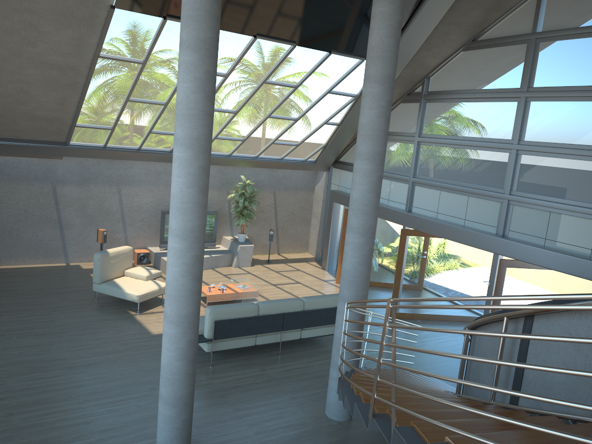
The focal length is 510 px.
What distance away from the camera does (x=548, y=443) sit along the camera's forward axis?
261cm

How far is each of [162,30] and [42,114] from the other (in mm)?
3544

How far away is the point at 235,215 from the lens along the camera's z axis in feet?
48.8

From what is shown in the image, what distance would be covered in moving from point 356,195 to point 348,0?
3538mm

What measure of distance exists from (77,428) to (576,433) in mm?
5470

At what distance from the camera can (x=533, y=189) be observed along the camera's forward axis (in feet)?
28.5

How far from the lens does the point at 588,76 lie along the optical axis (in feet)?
26.0

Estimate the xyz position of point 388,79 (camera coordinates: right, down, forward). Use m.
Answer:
(1.10, -1.70, 6.11)

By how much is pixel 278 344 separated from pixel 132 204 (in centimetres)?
630

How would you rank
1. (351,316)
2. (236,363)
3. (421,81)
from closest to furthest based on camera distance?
(351,316) < (236,363) < (421,81)

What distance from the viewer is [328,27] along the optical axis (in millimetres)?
8604

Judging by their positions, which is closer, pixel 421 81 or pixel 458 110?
pixel 458 110

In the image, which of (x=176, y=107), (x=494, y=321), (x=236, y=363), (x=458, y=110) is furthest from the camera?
(x=458, y=110)

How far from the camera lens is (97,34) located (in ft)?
25.9

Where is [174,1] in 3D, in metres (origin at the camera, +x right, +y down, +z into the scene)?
(-1.75, -3.19, 7.42)

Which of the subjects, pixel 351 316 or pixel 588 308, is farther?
pixel 351 316

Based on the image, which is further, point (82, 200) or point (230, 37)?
point (82, 200)

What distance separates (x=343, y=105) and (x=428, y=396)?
9.57 meters

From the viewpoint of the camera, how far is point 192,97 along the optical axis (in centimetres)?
496

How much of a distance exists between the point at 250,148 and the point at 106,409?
25.5ft

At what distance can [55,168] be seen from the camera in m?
12.2

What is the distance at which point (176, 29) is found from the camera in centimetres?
803

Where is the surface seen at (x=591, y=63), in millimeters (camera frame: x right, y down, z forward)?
(4543, -2438, 7877)
